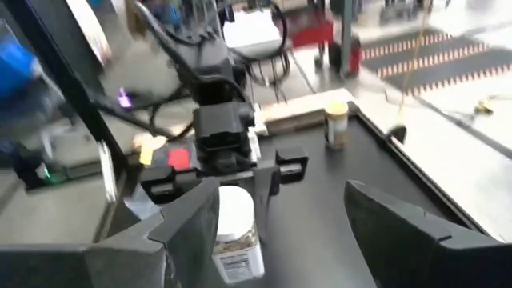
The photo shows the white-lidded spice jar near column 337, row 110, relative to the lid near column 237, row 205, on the right.
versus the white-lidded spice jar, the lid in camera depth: closer
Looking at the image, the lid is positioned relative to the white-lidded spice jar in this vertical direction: down.
